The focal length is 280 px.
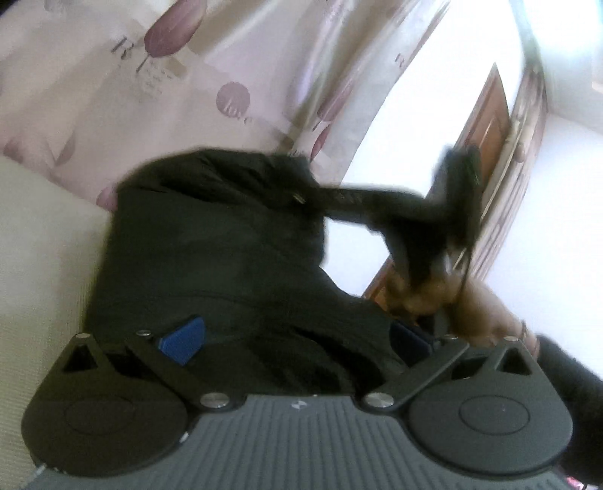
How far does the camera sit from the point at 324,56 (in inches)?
21.32

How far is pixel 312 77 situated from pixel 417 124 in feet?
1.572

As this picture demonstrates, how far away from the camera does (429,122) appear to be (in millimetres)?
866

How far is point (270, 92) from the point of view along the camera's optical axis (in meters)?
0.547

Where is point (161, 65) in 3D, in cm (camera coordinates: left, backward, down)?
(23.8, -37.7, -34.6)

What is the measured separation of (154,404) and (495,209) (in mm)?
1676

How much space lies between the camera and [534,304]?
1.248 metres

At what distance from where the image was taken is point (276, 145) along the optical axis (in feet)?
2.021

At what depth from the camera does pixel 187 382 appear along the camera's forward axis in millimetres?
67

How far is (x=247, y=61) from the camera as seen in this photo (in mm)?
481

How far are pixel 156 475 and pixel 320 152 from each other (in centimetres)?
70.2

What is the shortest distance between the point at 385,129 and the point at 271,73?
16.46 inches

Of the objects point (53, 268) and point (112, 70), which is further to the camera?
point (112, 70)

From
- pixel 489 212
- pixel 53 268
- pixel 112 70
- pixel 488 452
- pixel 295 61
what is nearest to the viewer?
pixel 488 452

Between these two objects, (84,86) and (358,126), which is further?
(358,126)

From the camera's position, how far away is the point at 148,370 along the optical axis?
0.237 feet

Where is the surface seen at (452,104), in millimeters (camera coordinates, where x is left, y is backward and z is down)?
(-645, -893, -624)

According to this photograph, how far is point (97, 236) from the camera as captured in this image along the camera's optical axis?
0.373m

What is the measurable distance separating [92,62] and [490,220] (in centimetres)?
173.2

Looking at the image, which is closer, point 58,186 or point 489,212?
point 58,186

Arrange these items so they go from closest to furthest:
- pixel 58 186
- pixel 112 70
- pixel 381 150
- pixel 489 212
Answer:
pixel 112 70
pixel 58 186
pixel 381 150
pixel 489 212

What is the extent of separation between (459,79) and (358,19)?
25.45 inches

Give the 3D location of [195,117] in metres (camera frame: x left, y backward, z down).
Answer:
(0.200, -0.498, -0.285)
